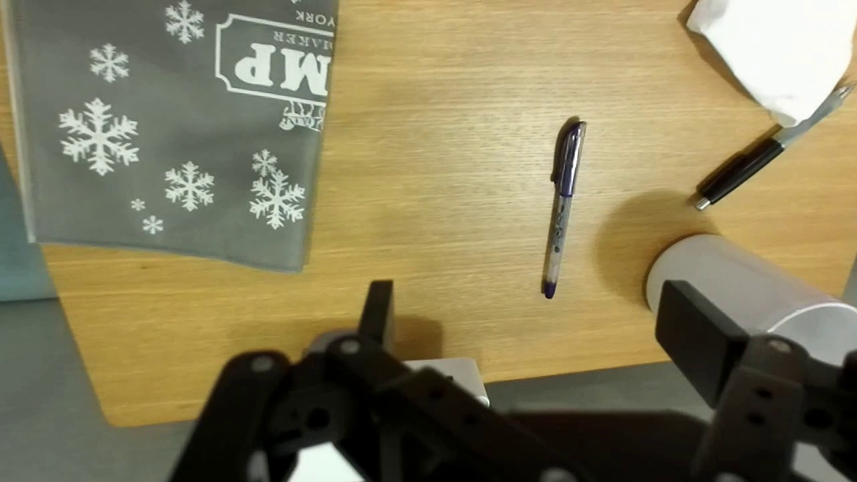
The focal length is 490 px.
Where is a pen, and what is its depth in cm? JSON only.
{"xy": [572, 144], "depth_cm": 34.5}
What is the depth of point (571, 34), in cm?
32.1
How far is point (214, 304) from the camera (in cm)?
36.4
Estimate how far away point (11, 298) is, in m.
0.63
